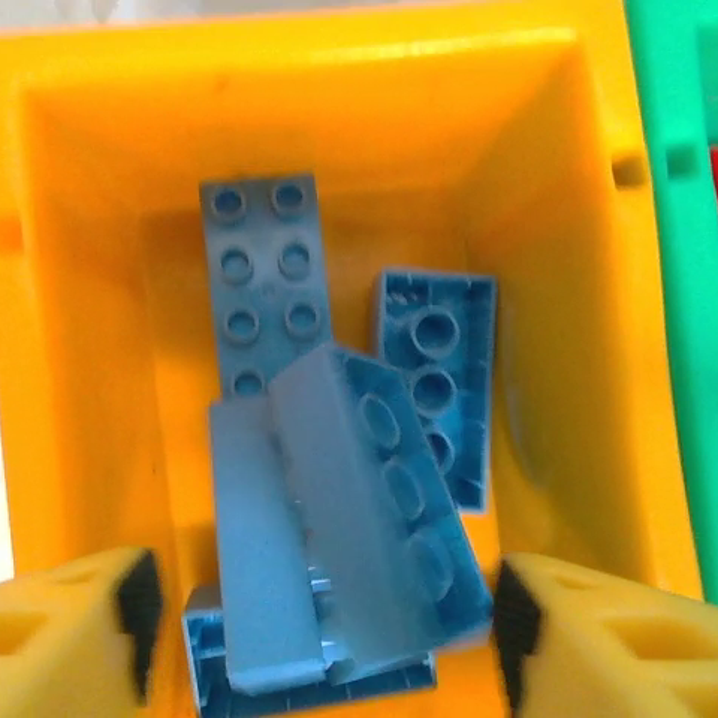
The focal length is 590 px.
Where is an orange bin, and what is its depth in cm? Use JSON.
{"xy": [468, 135], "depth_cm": 14.3}
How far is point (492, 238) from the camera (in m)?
0.157
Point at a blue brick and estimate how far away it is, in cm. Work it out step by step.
Position in the image: (262, 223)
Edge pixels: (211, 290), (324, 278)
Apparent span = √((324 − 211)² + (290 − 278)²) = 114 px
Real span ≈ 3.0 cm
Distance = focal length × real span ÷ apparent span = 590 × 3.0 ÷ 114 = 15.5 cm
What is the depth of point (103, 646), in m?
0.073
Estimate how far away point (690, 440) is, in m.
0.106
